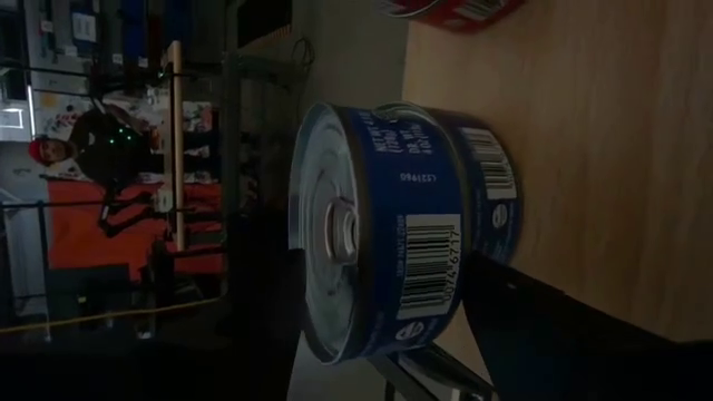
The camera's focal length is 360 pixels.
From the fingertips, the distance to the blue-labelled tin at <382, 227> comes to 1.7 centimeters.
